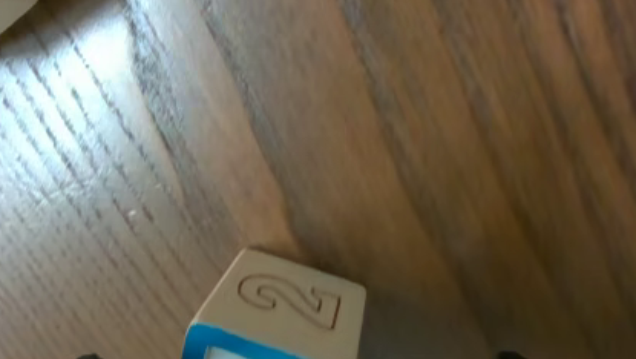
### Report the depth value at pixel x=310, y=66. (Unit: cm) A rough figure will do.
About 10cm.

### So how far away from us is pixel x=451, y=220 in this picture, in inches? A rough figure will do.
About 4in.

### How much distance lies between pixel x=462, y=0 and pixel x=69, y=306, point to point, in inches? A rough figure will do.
About 5in.

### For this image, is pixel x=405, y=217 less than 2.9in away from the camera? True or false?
False.

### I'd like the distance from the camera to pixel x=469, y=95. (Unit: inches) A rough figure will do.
About 4in.

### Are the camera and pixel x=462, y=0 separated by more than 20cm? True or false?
False.

